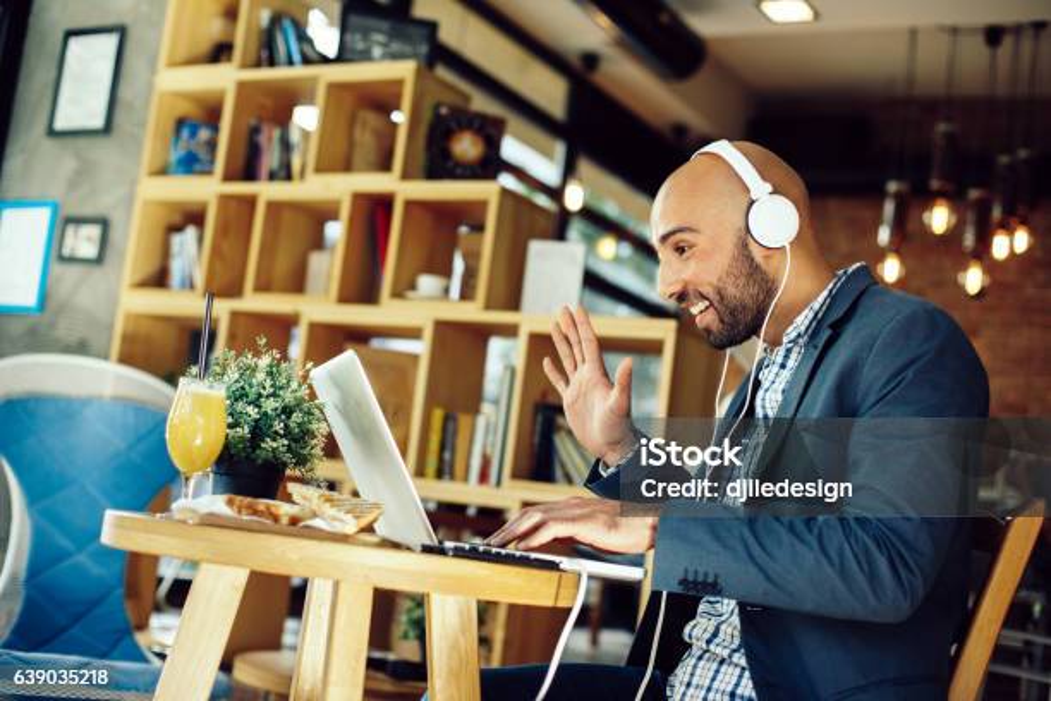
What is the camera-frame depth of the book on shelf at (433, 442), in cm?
385.4
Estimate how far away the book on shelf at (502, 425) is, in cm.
376.6
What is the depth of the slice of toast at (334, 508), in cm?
140.2
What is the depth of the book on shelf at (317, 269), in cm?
423.8
